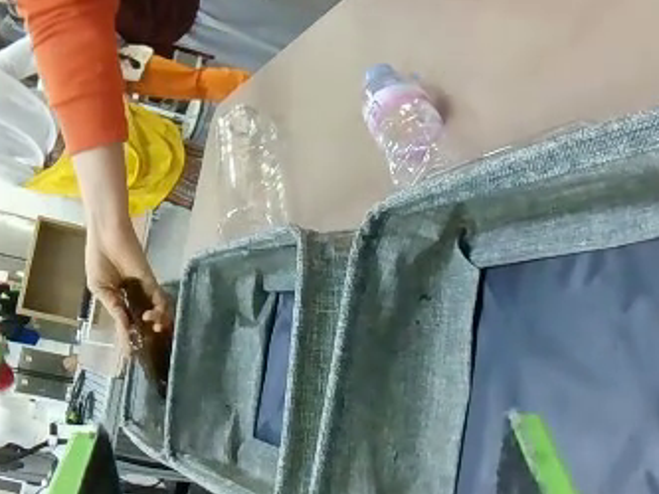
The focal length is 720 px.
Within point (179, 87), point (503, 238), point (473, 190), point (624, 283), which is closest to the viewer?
point (624, 283)

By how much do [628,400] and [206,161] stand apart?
3.280 ft

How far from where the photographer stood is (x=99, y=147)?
70.6 centimetres

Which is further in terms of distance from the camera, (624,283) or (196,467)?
(196,467)

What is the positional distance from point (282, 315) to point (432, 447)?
31.8cm

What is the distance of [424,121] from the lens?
556 mm

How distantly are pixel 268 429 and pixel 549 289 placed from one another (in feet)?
1.279

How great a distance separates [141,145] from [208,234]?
65.42 inches

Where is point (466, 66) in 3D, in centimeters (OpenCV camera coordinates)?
(10.7, -14.1, 54.2)

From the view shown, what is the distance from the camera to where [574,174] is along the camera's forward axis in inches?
12.48

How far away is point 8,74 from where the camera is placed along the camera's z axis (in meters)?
2.415

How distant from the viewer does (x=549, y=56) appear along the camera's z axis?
451mm

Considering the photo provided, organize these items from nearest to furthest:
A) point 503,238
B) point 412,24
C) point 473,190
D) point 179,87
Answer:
point 473,190 → point 503,238 → point 412,24 → point 179,87

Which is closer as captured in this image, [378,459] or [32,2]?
[378,459]

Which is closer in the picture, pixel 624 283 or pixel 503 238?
pixel 624 283

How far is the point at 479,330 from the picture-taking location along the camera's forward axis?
447mm

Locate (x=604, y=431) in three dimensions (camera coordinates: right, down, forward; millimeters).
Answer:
(138, 92, 334)

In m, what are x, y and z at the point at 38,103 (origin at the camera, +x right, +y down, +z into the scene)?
(-1.063, -0.530, 2.450)

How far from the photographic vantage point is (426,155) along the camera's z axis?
1.848ft

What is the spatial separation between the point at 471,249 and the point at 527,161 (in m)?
0.137

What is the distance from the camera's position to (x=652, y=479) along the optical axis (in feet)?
0.980

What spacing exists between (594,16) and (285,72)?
0.583 metres

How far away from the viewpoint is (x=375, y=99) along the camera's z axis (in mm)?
563
